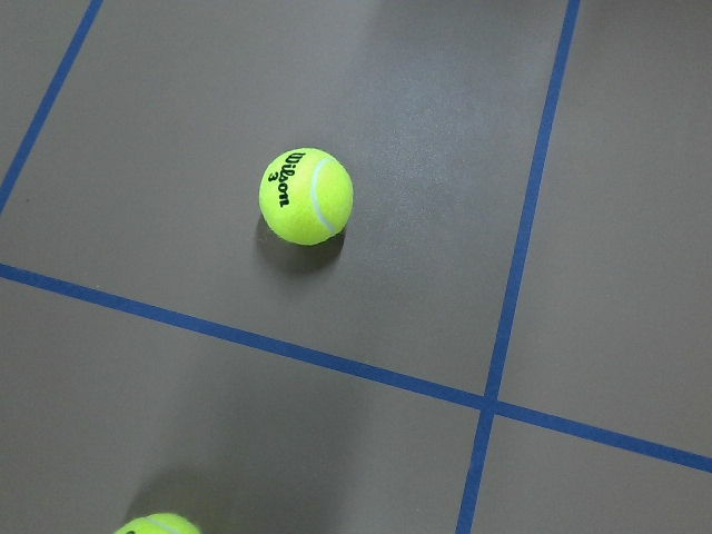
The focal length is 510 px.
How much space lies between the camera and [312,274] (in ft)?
1.297

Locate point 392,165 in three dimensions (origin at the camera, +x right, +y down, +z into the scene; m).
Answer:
(0.029, -0.081, 0.418)

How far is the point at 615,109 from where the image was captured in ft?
1.428

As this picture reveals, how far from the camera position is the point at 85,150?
41.3 centimetres

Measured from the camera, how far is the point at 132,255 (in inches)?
15.55

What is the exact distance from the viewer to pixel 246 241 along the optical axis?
40.0 cm

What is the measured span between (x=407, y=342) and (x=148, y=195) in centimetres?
23.3

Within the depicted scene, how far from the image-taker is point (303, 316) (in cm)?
38.8

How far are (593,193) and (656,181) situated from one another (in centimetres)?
5.5

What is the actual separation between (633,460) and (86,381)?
0.401m

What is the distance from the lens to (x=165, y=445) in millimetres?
364

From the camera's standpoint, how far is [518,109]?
43.3 cm

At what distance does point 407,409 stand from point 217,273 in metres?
0.176

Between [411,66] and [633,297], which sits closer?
[633,297]

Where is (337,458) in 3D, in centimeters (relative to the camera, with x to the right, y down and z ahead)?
(-1.3, 13.8, 36.5)

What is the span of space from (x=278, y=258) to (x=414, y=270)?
106 mm

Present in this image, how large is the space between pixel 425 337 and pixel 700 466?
0.219 metres

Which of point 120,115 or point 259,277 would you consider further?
point 120,115

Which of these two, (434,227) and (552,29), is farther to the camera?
(552,29)

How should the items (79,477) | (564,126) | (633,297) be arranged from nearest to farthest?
(79,477)
(633,297)
(564,126)

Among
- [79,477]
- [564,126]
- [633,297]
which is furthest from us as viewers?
[564,126]

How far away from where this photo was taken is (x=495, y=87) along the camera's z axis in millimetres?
437

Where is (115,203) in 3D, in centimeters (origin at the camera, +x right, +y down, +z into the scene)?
(-19.0, -4.9, 40.4)
